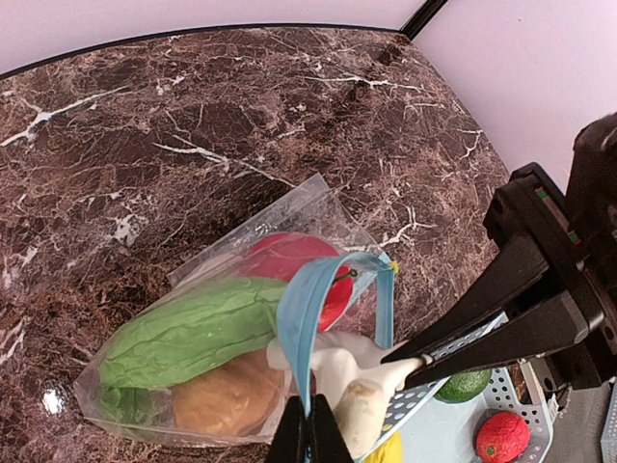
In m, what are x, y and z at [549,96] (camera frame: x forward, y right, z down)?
(0.526, 0.532, -0.291)

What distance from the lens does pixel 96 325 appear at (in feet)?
0.72

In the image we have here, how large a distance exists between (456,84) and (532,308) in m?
0.77

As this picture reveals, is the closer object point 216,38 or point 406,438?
point 406,438

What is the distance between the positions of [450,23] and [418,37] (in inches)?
3.97

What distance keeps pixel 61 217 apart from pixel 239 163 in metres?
0.18

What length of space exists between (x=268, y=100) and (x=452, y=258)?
31.8 centimetres

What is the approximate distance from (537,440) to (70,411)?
1.643 feet

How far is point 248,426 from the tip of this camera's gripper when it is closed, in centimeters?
9.5

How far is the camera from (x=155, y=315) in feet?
0.50

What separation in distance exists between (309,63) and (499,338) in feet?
1.51

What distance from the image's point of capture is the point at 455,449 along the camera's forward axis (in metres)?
0.30

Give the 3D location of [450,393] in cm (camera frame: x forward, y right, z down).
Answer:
(28.8, 15.4, 16.4)

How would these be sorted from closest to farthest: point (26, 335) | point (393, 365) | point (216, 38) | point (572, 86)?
point (393, 365), point (26, 335), point (216, 38), point (572, 86)

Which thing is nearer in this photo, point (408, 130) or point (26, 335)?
point (26, 335)

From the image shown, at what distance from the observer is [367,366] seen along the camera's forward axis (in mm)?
128

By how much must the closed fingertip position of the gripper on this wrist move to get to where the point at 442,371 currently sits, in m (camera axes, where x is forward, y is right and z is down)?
(0.018, 0.051, -0.001)

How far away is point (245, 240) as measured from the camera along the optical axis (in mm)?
304

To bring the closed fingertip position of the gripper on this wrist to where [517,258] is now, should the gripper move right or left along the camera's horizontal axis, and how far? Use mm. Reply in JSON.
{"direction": "right", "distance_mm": 80}

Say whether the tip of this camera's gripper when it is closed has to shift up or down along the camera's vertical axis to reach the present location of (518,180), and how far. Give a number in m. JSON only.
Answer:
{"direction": "up", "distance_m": 0.077}

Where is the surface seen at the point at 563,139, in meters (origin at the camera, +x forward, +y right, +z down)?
(0.533, 0.564, -0.200)

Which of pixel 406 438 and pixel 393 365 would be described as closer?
pixel 393 365

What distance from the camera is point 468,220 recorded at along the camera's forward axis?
47.0 centimetres

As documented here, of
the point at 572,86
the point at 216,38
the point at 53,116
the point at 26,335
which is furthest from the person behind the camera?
the point at 572,86

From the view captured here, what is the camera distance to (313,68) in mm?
451

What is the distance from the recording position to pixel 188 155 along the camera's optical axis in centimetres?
31.2

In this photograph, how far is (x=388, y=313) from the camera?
0.20 meters
